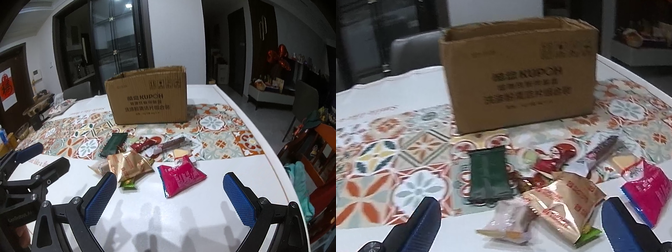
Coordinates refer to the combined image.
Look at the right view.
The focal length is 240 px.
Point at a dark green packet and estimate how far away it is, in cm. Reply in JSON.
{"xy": [489, 179], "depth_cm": 28.0}
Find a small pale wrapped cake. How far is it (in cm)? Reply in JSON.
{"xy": [510, 220], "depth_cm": 21.0}
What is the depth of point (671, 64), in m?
2.268
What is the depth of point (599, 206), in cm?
24.7
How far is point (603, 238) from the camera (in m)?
0.214
